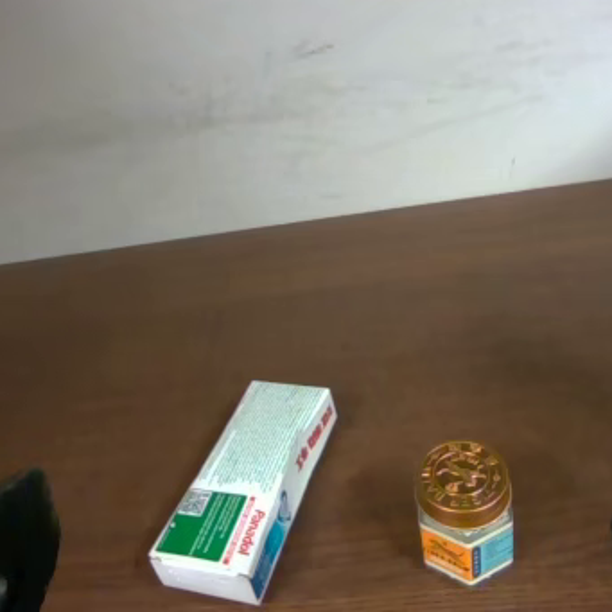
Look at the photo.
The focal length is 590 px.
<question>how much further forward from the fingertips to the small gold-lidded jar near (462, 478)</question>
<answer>The small gold-lidded jar near (462, 478): 111 mm.</answer>
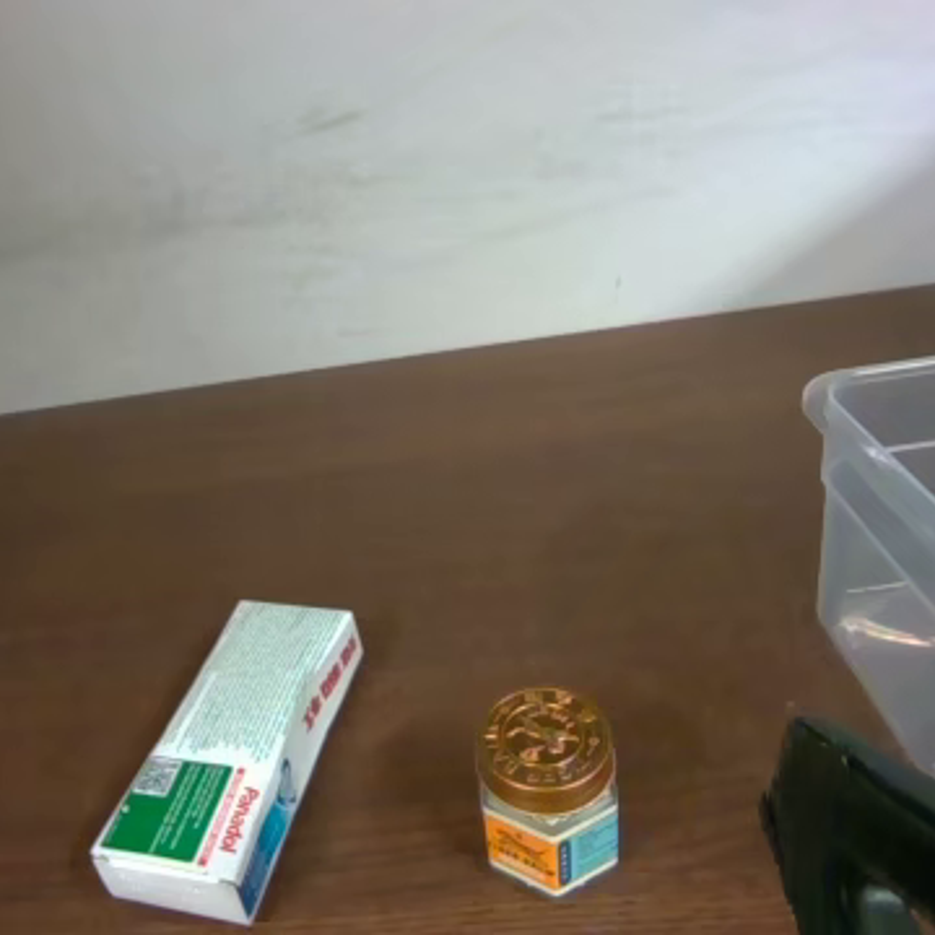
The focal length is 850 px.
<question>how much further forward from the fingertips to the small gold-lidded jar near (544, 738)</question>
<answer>The small gold-lidded jar near (544, 738): 112 mm.</answer>
